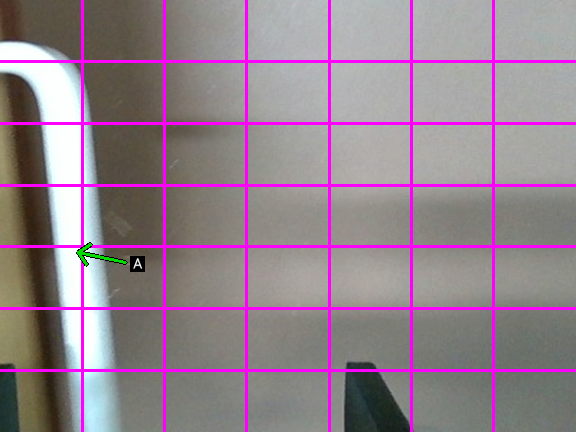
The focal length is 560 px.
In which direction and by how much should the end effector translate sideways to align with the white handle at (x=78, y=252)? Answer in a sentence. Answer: Seen from the wrist camera, the white handle at (x=78, y=252) is offset from the fingertips by 0.032 meters to the left.
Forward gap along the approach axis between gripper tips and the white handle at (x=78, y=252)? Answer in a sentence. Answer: The fingertips would come level with the white handle at (x=78, y=252) after a forward move of 0.007 meters.
